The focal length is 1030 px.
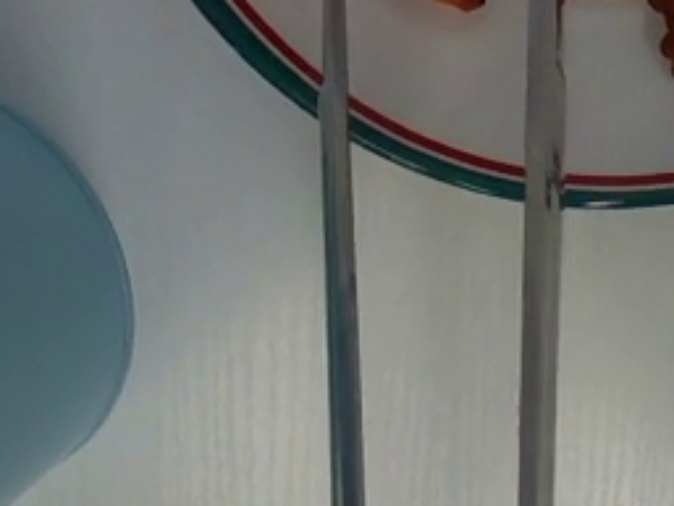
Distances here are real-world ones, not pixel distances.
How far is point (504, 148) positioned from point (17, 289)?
10.2 centimetres

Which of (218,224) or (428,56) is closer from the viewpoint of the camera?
(428,56)

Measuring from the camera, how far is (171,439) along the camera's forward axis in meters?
0.264

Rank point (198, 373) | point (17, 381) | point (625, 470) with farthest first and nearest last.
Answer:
point (198, 373), point (625, 470), point (17, 381)

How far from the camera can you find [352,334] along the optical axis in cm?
24.6

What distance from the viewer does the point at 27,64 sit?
250 mm

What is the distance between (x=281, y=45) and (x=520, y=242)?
0.219 feet

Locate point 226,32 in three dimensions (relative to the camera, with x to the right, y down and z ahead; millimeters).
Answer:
(-21, -42, 213)

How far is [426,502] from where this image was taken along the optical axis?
252 mm

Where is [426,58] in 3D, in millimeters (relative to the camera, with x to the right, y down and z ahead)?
(19, -39, 218)

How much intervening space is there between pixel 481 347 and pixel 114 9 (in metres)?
0.111

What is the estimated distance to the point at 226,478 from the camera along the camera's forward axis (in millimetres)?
263

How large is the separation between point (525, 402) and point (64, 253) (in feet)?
0.360

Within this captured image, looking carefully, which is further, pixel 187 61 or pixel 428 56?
pixel 187 61

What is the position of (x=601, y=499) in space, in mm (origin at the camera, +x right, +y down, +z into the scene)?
(65, 60, 241)

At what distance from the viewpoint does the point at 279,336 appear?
25.1 centimetres

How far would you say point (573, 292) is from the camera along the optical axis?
0.232 m

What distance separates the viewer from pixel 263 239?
0.246m

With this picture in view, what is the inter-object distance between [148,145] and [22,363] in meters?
0.062

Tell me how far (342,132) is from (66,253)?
69 millimetres

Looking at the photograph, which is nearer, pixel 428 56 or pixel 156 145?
pixel 428 56

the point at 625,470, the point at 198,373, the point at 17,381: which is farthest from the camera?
the point at 198,373

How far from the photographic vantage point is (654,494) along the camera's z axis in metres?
0.237
